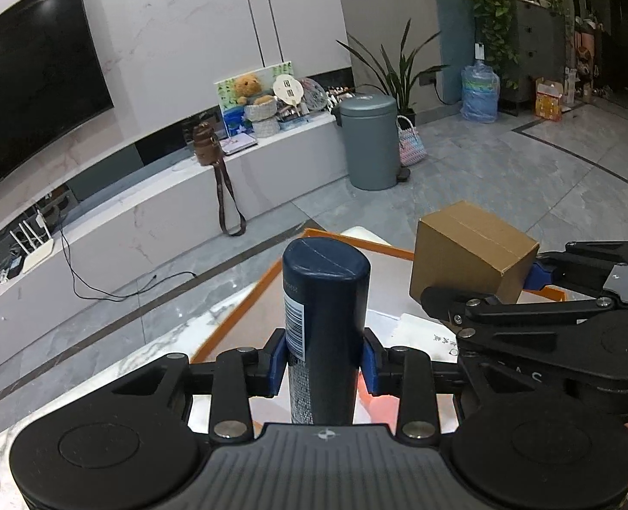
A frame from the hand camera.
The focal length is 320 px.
Point (x=534, y=205) lies at roughly 111 centimetres from the camera.
Measured from the camera, point (x=369, y=217) is 125 centimetres away.
The depth of point (x=254, y=214) is 140 centimetres.
Relative to the camera, point (x=390, y=223) sits at a depth of 120 centimetres.
Taking depth into account, point (x=194, y=295) and point (x=257, y=148) are 63 centimetres apart.
The distance between the lens and point (x=257, y=148) is 125 centimetres.
From point (x=254, y=214) to point (x=390, y=223) it is 60 centimetres.
